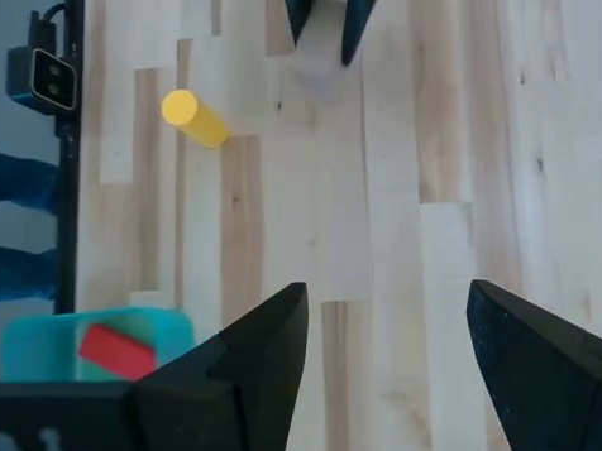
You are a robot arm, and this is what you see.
Is the yellow cylinder to your left, gripper-wise? Write 1 for yes and 0 for no.
1

Quick check: fingertips to the yellow cylinder, along the approach axis, how far (mm)? Number only.
234

